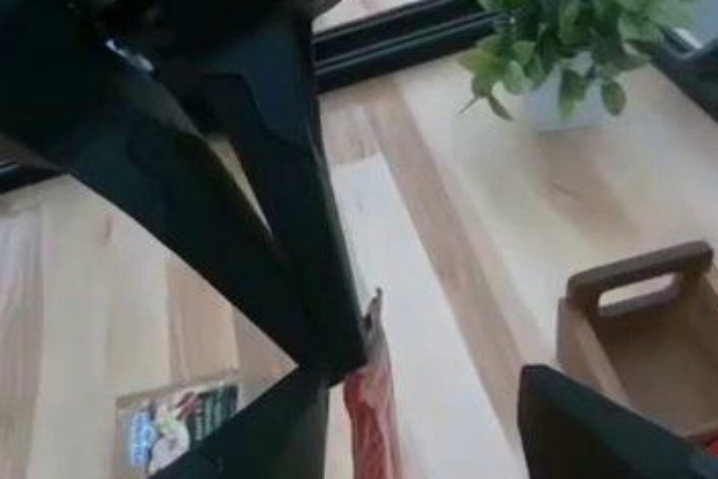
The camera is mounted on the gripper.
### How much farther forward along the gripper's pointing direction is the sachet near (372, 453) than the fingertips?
1.3 cm or so.

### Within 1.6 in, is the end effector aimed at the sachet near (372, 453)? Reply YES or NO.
YES

